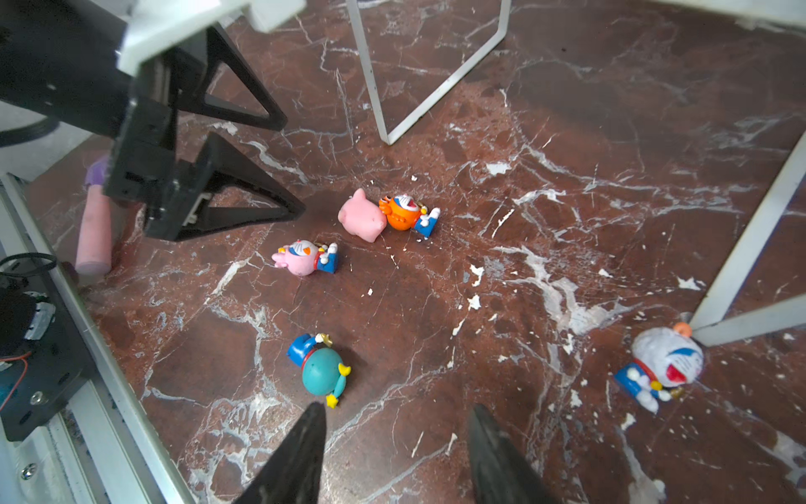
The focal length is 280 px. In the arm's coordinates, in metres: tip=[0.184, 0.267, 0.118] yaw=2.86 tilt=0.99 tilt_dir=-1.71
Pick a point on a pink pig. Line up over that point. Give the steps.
Pink pig: pixel (362, 217)
Where the gripper would land: (424, 418)
Offset right in the image ~ -0.040 m
Offset up in the image ~ 0.139 m
Image right, in the arm's axes = (cos(yaw), sin(yaw)) = (cos(2.86), sin(2.86)) = (-0.961, 0.278)
Image up, in the arm's axes = (-sin(yaw), cos(yaw)) = (-0.278, -0.961)
Move = offset right * image right + offset up * image up = -0.040 * (-0.961, 0.278) + 0.139 * (-0.278, -0.961) = (0.000, -0.145) m
New position = tip + move = (0.184, 0.267) + (0.000, -0.145) = (0.184, 0.122) m
Length of the move = sqrt(0.000**2 + (-0.145)**2) = 0.145 m
Lined up already (within 0.02 m)? 0.145 >= 0.02, so no
